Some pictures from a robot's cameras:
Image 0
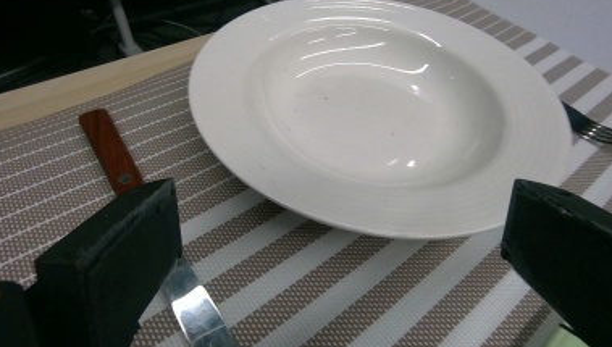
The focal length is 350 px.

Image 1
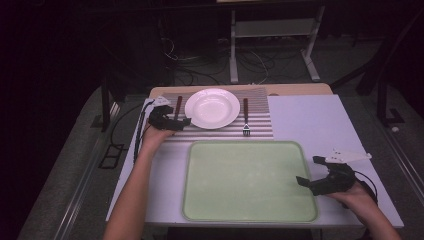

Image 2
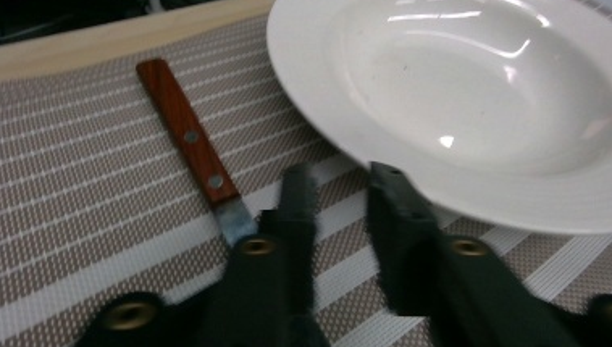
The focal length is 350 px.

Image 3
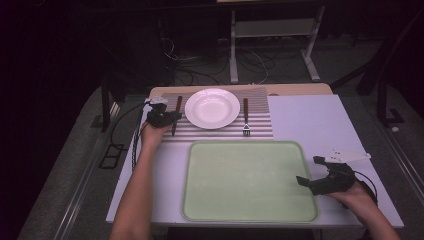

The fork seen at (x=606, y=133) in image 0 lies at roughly 9.4 inches from the camera.
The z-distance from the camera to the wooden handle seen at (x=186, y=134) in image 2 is 6.1 inches.
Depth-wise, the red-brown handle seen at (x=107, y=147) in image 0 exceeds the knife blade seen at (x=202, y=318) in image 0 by 1.8 inches.
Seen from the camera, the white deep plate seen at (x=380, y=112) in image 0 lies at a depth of 8.8 inches.
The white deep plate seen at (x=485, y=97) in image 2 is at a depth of 7.7 inches.
